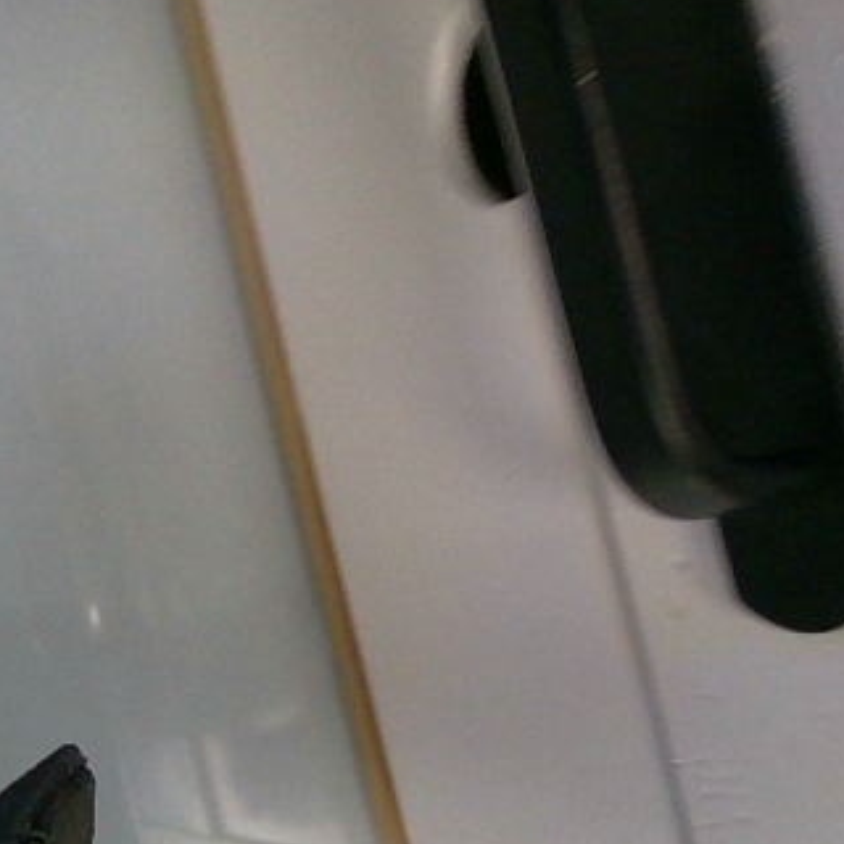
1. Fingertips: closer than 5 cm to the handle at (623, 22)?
no
